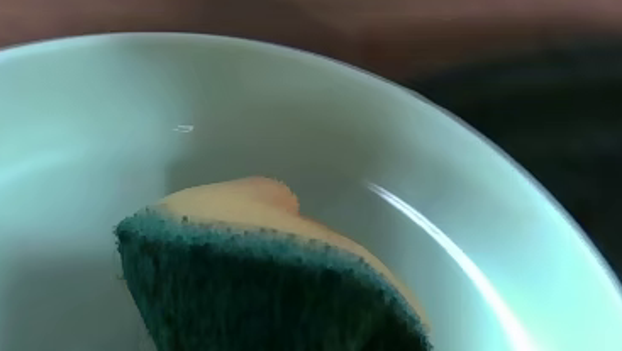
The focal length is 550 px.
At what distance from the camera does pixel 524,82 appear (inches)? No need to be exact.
5 in.
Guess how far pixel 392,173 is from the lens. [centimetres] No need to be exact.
13 cm.
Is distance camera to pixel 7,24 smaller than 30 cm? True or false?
True.
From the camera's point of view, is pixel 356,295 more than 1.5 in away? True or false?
True.
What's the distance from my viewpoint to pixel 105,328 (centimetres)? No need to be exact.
12 cm.
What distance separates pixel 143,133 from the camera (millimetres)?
120 mm.
